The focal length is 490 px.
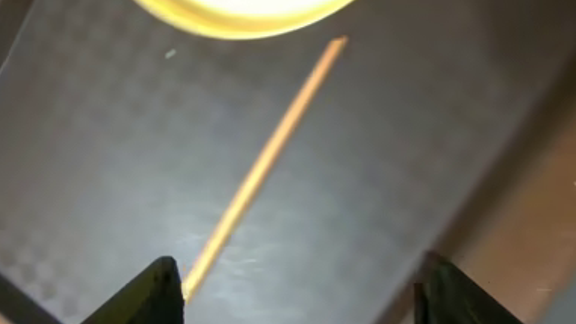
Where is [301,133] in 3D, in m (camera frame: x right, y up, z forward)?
(0.008, 0.016, 0.270)

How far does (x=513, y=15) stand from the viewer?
0.779 ft

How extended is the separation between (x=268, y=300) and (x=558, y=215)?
162 millimetres

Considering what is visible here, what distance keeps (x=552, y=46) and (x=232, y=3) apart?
0.546 ft

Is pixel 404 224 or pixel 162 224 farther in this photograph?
pixel 162 224

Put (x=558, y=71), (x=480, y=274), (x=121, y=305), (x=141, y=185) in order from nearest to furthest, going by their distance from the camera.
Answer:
(x=121, y=305)
(x=558, y=71)
(x=480, y=274)
(x=141, y=185)

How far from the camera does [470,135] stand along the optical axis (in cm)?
25.2

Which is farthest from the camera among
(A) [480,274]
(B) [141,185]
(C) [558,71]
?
(B) [141,185]

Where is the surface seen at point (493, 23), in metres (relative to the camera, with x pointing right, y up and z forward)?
(0.103, 0.070, 0.240)

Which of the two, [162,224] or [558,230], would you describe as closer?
[558,230]

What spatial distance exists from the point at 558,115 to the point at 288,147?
13.9cm

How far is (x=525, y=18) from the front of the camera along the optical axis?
0.24 metres

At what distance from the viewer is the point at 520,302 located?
0.859 feet

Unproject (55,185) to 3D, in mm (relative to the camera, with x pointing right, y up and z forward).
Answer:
(-145, -14, 308)

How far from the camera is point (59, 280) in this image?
31.8 centimetres

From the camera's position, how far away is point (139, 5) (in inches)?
10.88

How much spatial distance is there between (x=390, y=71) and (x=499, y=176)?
77 mm

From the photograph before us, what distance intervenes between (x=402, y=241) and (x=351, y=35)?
113 millimetres

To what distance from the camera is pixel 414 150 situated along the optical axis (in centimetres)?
25.9

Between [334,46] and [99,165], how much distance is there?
0.16 m

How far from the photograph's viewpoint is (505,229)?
0.26m

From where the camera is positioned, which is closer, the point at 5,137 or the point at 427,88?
the point at 427,88

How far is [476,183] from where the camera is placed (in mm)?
255
